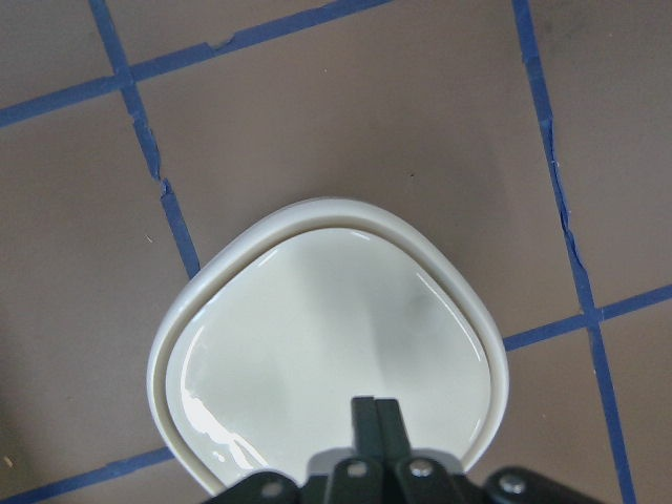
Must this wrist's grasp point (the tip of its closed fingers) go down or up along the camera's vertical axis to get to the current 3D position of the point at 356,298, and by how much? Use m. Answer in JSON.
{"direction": "up", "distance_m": 0.041}

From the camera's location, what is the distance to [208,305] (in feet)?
0.609

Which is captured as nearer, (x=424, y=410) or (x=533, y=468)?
(x=424, y=410)

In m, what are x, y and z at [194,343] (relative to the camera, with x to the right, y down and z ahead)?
(-0.058, 0.037, 0.190)

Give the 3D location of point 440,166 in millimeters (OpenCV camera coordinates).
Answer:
(63, -53, 311)

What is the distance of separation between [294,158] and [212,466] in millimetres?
182

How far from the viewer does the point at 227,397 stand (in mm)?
198

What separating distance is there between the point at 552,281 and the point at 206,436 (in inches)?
9.51

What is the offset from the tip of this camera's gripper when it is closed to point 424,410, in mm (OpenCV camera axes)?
(23, 6, 38)

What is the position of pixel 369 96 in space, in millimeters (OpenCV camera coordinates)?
(17, -95, 301)

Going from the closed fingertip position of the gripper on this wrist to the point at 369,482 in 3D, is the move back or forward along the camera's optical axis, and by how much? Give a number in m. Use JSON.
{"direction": "back", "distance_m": 0.051}

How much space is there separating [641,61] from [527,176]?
101 millimetres

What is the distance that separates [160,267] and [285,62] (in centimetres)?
15.0

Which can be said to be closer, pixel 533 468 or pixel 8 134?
pixel 8 134

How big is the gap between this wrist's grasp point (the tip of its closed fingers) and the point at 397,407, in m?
0.016

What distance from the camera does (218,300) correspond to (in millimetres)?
185

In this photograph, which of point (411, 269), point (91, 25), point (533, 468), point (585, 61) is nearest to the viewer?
point (411, 269)

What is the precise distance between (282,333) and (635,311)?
0.266 metres

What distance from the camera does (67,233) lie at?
30.4cm

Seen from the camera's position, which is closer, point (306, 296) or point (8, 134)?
point (306, 296)

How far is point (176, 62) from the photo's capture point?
292 mm

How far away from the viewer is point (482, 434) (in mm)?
197

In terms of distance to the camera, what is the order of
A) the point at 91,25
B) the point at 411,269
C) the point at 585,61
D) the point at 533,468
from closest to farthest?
the point at 411,269 → the point at 91,25 → the point at 585,61 → the point at 533,468

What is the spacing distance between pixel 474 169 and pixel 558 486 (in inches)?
9.23

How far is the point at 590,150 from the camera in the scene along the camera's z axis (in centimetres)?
31.5

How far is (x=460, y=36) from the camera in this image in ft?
0.980

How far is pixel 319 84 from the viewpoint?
0.980 ft
